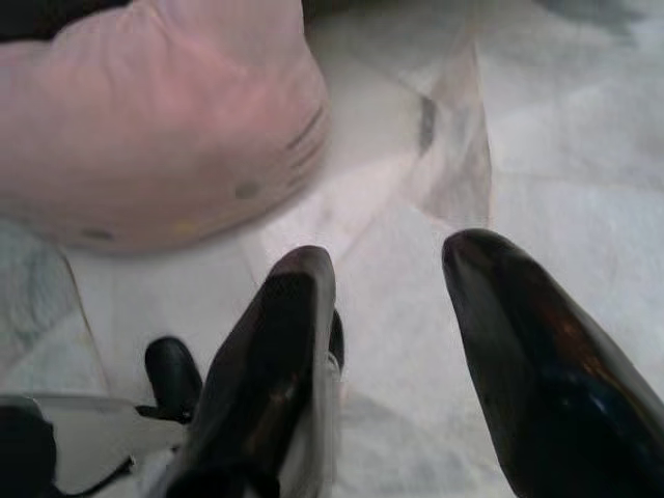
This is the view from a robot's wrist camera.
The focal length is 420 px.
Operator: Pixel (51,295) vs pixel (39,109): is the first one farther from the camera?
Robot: yes
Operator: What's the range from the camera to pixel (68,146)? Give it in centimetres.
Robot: 41.3
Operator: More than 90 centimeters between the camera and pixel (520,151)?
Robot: no
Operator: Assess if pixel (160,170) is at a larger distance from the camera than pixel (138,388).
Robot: no
